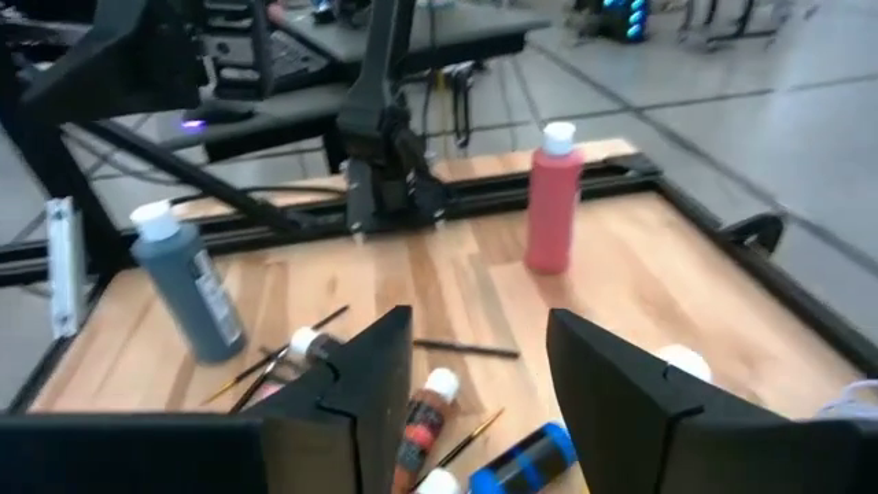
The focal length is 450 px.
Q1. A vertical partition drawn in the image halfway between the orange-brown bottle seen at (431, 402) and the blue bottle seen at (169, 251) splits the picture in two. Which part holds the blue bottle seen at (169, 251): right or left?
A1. left

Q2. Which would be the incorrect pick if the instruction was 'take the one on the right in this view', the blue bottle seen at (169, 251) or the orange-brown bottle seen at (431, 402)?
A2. the blue bottle

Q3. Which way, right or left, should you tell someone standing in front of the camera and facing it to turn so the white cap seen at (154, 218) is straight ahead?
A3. right

